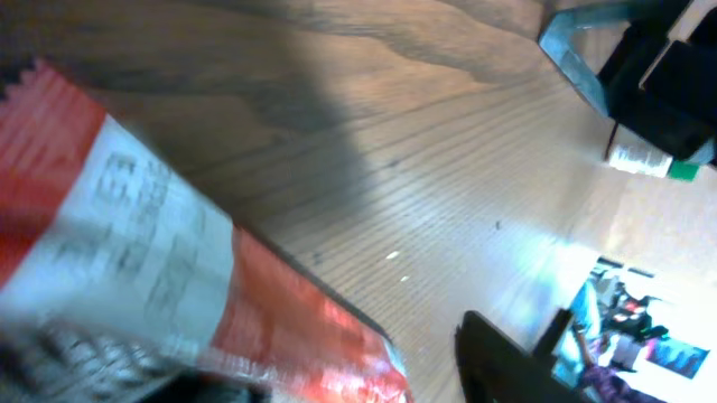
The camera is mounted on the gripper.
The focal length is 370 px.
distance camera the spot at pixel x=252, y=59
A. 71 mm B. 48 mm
A. 71 mm
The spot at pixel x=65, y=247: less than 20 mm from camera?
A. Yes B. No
B. No
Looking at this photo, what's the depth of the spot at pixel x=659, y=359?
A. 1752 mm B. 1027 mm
A. 1752 mm
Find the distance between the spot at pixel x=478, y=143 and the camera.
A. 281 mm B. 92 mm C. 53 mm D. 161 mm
D. 161 mm
